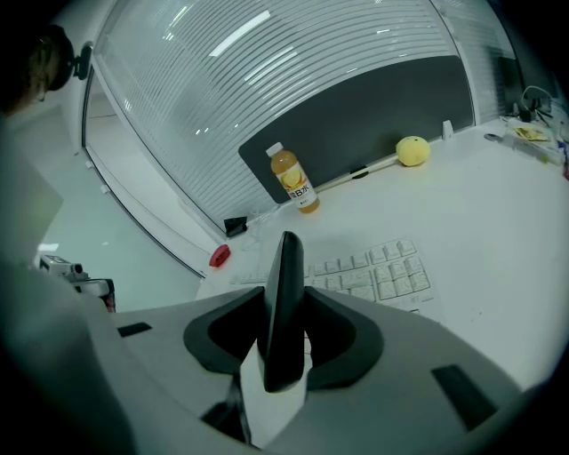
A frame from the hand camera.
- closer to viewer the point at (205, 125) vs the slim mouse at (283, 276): slim mouse at (283, 276)
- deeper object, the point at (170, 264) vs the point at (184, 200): point at (170, 264)
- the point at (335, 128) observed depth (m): 0.283
